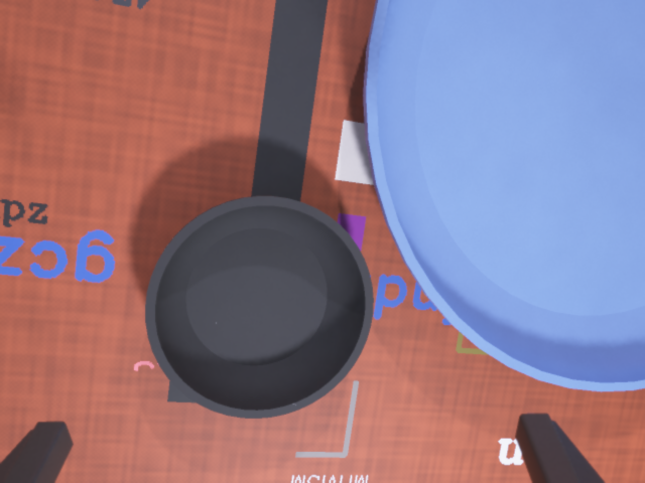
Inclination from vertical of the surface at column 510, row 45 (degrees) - 90°
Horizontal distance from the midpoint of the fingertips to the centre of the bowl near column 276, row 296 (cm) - 0.7 cm
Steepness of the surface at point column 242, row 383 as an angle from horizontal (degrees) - 48°
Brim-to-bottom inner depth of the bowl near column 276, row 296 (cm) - 1.9 cm
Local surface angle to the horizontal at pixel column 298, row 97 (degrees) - 0°
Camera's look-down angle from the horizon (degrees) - 74°
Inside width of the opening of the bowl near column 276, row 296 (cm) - 8.0 cm
